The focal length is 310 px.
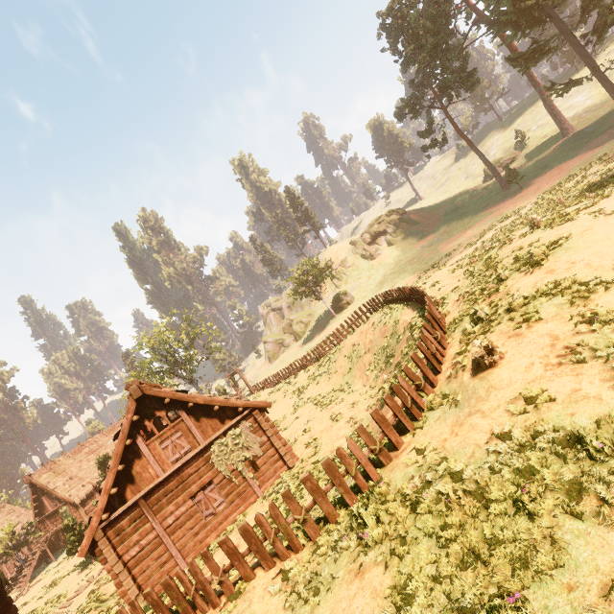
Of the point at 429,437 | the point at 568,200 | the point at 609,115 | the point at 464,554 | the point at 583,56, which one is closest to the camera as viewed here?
the point at 464,554

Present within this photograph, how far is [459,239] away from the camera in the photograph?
3809 centimetres

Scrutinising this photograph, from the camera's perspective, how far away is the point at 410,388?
8961 mm

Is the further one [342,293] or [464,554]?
[342,293]

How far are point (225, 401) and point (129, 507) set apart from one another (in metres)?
5.65

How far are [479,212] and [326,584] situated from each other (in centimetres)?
4728

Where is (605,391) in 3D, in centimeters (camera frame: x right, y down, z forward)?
(533, 151, 548)

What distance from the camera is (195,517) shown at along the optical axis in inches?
541

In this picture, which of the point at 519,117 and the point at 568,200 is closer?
the point at 568,200

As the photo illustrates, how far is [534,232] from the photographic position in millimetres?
13727

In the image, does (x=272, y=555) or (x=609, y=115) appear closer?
(x=272, y=555)

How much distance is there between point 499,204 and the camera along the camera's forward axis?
39.2m

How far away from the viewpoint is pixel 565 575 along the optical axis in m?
3.77

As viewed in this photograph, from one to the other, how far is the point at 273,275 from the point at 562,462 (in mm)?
76277

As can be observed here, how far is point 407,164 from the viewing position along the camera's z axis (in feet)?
260

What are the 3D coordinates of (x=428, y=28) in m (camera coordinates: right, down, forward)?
(15.75, -36.17, 39.84)

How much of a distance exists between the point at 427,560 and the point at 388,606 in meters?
0.89

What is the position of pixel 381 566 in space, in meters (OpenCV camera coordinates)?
(1.30, 4.53, 5.36)

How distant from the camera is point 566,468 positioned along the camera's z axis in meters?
4.75

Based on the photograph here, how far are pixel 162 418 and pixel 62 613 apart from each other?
123 ft

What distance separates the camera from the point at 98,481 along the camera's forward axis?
3083cm

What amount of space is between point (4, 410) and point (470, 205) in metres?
114

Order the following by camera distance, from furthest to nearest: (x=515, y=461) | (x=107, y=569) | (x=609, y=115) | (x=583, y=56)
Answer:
(x=609, y=115), (x=583, y=56), (x=107, y=569), (x=515, y=461)
